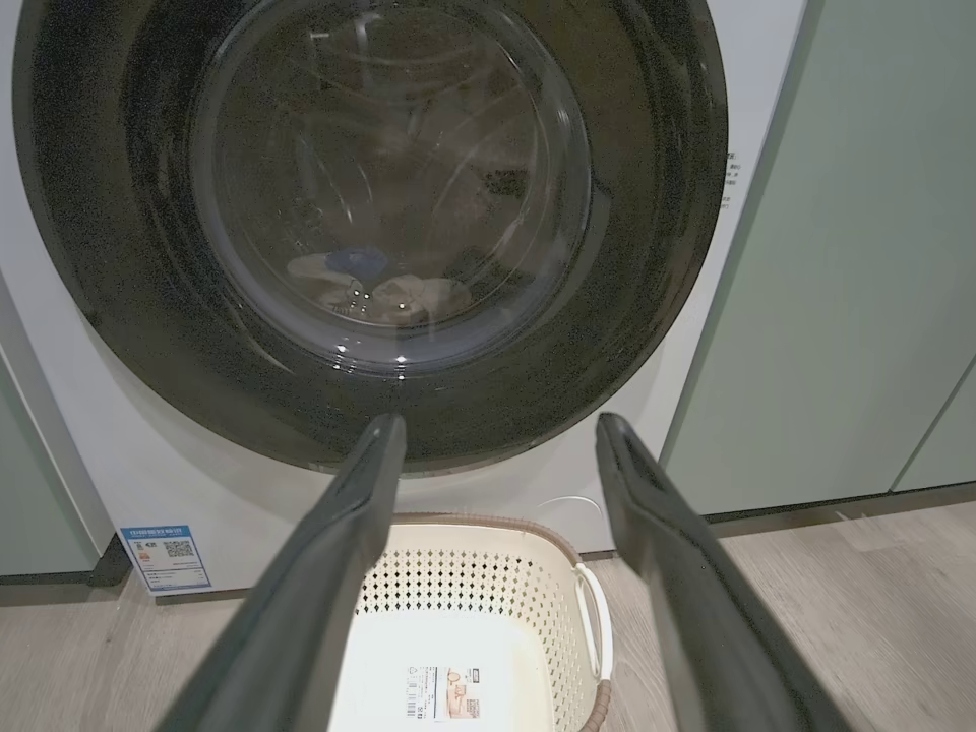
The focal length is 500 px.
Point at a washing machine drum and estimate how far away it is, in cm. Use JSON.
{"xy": [374, 196], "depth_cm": 41.5}
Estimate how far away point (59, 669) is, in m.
0.536
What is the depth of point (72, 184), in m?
0.301
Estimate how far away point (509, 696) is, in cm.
52.5
